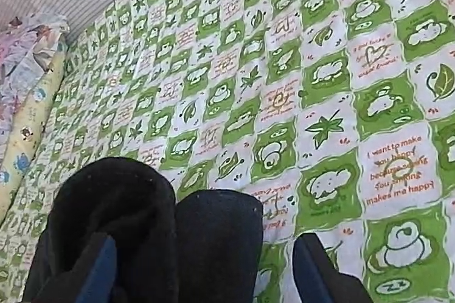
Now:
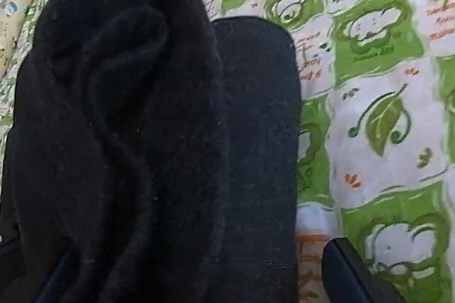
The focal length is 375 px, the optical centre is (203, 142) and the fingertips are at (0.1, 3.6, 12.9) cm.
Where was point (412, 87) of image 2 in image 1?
[345, 244]
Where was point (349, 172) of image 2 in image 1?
out of view
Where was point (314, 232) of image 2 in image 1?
out of view
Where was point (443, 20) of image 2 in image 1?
[380, 186]
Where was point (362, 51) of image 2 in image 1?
[317, 208]
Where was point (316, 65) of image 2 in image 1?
[284, 215]
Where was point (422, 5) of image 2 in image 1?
[368, 169]
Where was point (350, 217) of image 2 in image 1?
out of view
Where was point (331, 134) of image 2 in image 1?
[285, 274]
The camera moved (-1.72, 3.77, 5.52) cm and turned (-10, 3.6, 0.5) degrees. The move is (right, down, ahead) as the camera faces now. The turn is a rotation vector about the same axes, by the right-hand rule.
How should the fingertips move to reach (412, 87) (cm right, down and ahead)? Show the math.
Same point in image 1: (345, 244)
Lens distortion: too large to triangulate
Depth ≈ 11.6 cm
Right of the camera ≈ 7.3 cm
Down from the camera ≈ -1.9 cm
Offset = (right, down, depth) - fingertips = (7.3, -1.9, 11.6) - (0.1, 3.6, 12.9) = (7.2, -5.5, -1.3) cm
Would closing now pinch that exact spot? no
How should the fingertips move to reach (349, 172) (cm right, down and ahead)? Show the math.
Same point in image 1: out of view, so can't triangulate
Depth ≈ 12.0 cm
Right of the camera ≈ 5.0 cm
Down from the camera ≈ 1.0 cm
Offset = (right, down, depth) - fingertips = (5.0, 1.0, 12.0) - (0.1, 3.6, 12.9) = (4.9, -2.6, -0.9) cm
Would closing now pinch that exact spot? no
